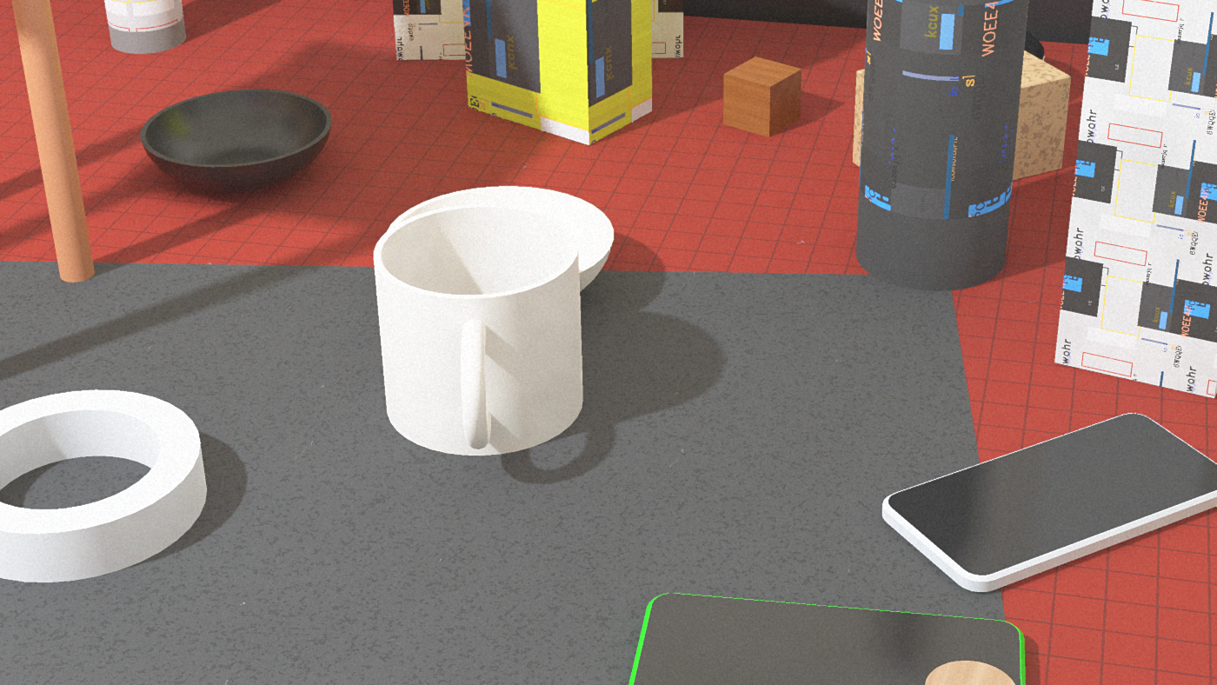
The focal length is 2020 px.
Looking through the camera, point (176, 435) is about 85.9 cm away.
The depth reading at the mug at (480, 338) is 83.7 cm.
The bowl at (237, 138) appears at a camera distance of 116.6 cm.
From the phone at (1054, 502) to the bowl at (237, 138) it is 55.1 cm.
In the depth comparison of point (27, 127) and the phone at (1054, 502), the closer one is the phone at (1054, 502).
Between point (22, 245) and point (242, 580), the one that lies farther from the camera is point (22, 245).
